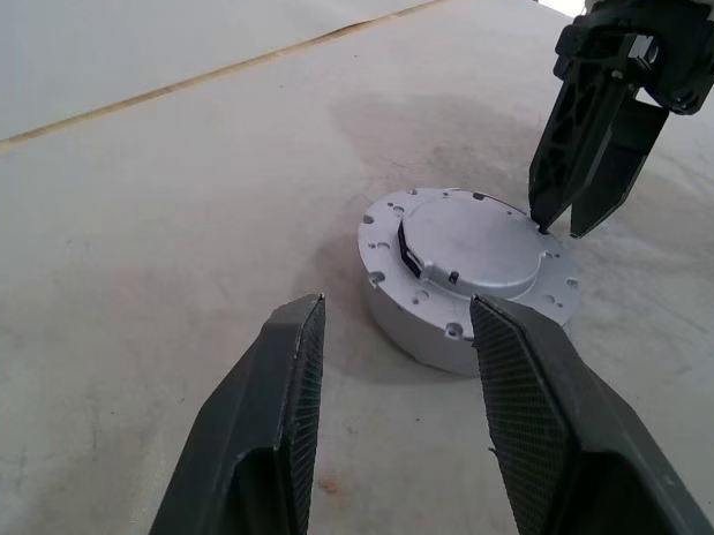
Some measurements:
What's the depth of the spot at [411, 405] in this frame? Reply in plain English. Measured from the camera, the spot at [411, 405] is 7.0 inches away.
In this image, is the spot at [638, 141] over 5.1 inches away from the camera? yes
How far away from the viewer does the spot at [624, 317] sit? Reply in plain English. Along the camera's viewing axis, the spot at [624, 317] is 9.2 inches out.
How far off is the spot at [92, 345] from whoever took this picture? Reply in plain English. The z-distance from the camera to the spot at [92, 345] is 6.9 inches.
